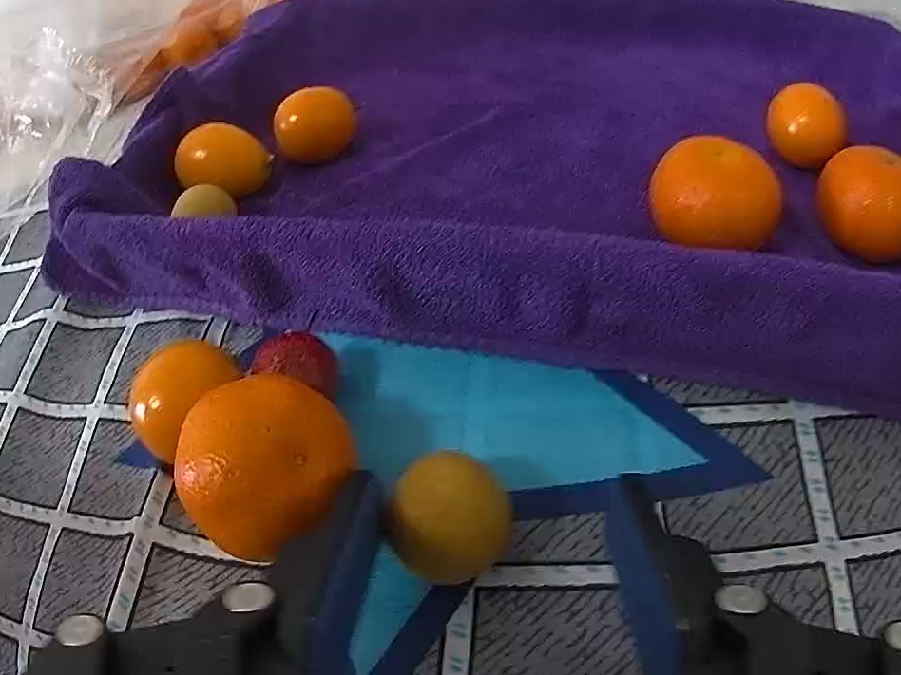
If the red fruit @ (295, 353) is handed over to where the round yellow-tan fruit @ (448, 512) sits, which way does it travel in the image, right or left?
right
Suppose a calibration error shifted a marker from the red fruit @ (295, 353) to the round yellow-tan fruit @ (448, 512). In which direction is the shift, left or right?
right
